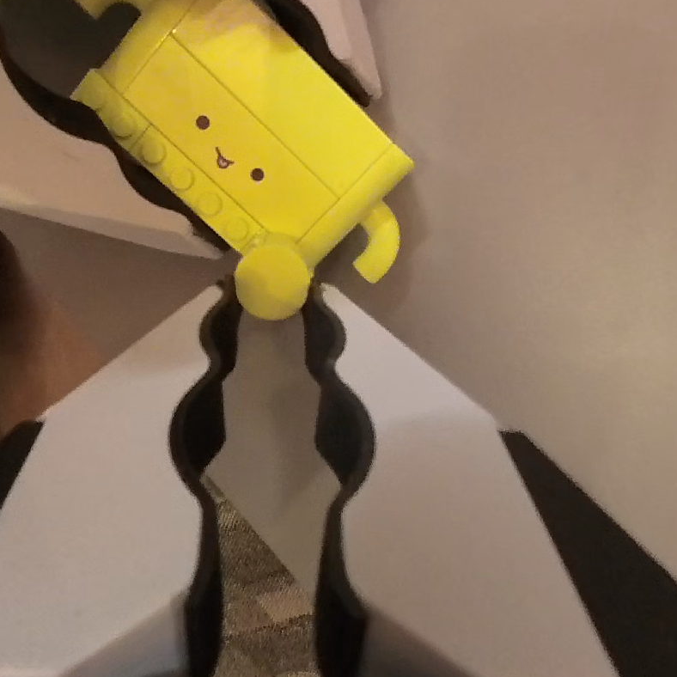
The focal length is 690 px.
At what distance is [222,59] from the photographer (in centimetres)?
14.0

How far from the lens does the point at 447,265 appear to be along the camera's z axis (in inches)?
7.76

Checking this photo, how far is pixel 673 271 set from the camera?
7.53 inches

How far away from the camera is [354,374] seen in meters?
0.105

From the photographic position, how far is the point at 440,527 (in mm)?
80

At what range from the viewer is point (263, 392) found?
225mm
